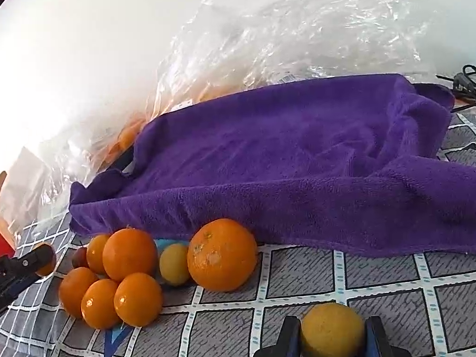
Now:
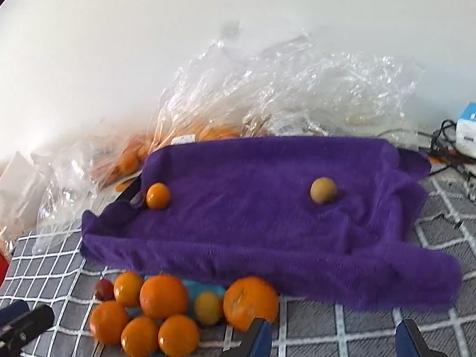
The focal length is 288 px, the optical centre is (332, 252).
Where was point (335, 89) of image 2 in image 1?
[340, 37]
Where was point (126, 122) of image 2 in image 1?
[128, 102]
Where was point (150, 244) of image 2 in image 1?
[123, 200]
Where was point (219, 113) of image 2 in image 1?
[218, 75]
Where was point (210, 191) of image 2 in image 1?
[204, 148]
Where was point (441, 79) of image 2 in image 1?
[457, 24]
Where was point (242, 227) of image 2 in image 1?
[231, 175]
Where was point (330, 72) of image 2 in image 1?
[331, 18]
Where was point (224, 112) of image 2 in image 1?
[223, 74]
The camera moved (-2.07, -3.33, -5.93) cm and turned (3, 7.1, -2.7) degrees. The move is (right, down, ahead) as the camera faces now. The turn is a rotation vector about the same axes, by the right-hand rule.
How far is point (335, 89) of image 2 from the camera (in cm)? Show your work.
Match in image 1: (340, 37)
Lens distortion: too large to triangulate
Depth ≈ 38.4 cm
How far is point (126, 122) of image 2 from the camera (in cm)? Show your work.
Match in image 1: (128, 102)
Lens distortion: too large to triangulate
Depth ≈ 43.0 cm
